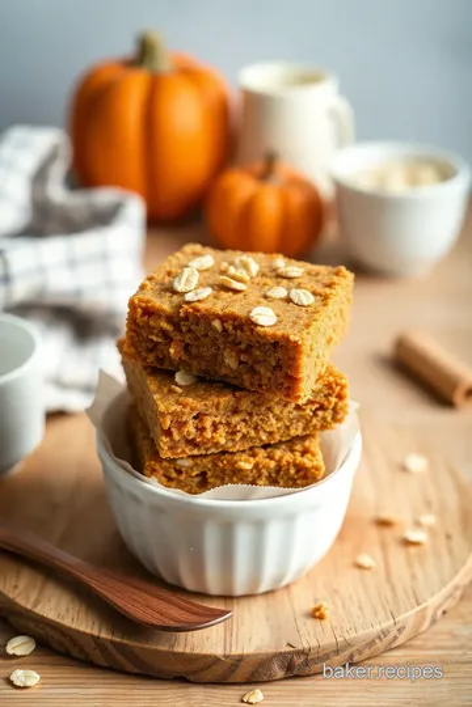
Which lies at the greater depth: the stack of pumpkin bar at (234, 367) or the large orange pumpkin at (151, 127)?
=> the large orange pumpkin
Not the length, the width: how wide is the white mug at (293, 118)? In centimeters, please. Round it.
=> 8 centimeters
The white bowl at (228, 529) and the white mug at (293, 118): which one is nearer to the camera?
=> the white bowl
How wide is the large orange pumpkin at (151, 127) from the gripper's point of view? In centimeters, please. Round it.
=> 11 centimeters
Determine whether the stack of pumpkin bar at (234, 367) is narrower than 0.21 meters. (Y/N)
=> Y
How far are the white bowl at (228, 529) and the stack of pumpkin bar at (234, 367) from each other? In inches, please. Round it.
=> 3 inches
